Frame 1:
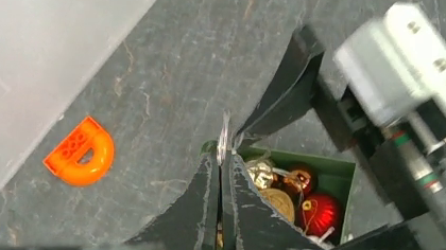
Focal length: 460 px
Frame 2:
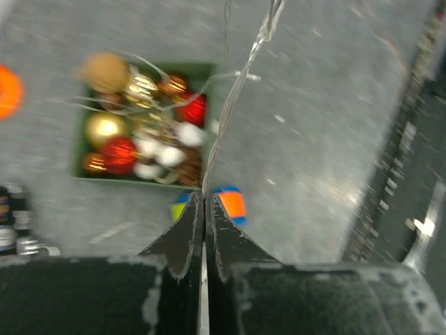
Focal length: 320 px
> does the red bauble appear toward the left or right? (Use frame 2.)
left
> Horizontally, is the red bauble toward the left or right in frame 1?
right
